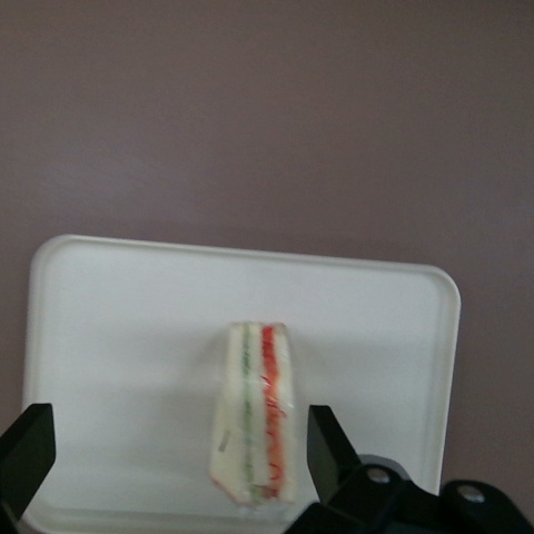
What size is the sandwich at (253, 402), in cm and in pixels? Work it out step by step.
Real size ≈ 14.3 cm
Endpoints: (253, 323), (253, 505)
Size in pixels = 505 - 323 = 182 px
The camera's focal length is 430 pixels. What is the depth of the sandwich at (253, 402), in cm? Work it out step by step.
Depth = focal length × real size / size in pixels = 430 × 14.3 / 182 = 33.8 cm
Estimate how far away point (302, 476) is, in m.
0.40
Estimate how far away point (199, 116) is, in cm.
37.7
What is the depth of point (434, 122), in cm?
38.6
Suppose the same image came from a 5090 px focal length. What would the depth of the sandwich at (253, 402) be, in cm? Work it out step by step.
Depth = focal length × real size / size in pixels = 5090 × 14.3 / 182 = 399.9 cm
